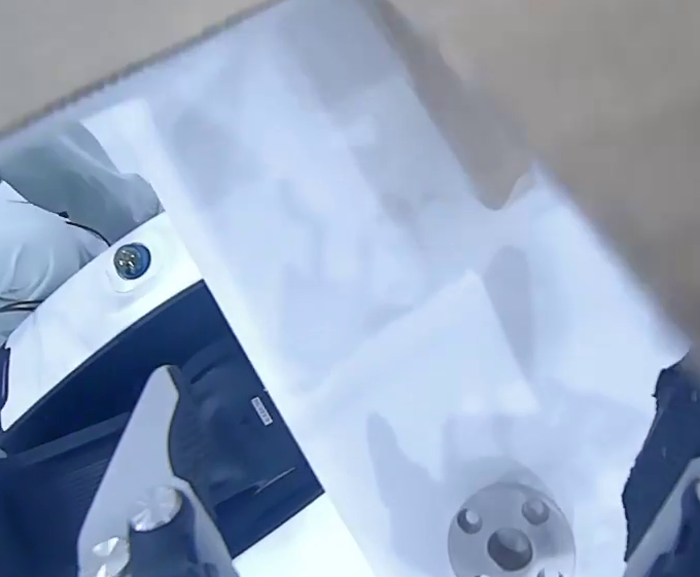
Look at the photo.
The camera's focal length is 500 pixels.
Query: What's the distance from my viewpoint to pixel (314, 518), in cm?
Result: 51.0 cm
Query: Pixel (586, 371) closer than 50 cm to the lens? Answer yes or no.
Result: yes
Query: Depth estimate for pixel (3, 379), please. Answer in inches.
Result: 28.7 in
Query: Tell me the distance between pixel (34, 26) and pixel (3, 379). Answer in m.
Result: 0.768 m
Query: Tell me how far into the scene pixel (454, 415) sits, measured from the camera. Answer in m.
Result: 0.237 m
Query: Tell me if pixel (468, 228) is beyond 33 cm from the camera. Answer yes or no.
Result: no
